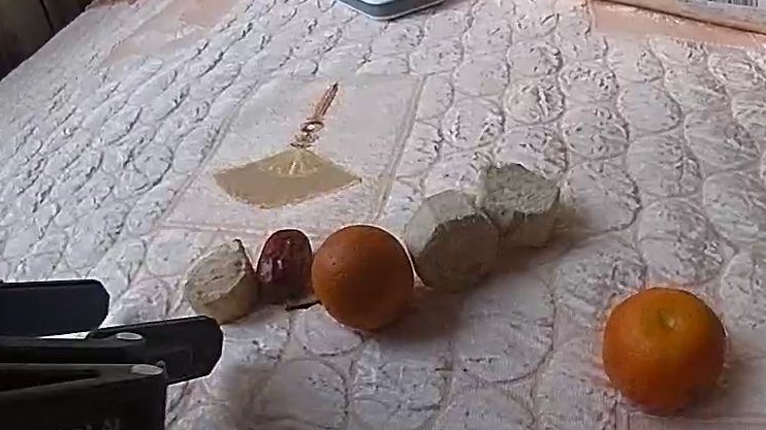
Test: the large orange seen at <662, 338> width greater than 4.5 cm? -> No.
